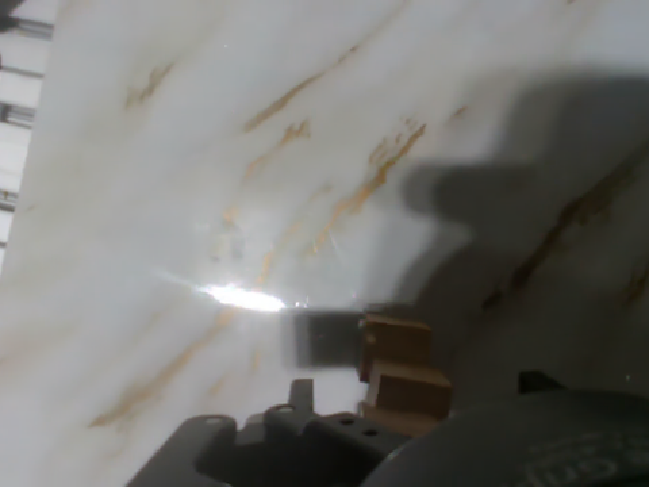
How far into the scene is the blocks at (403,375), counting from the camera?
25.7 centimetres
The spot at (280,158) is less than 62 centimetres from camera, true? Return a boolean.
true
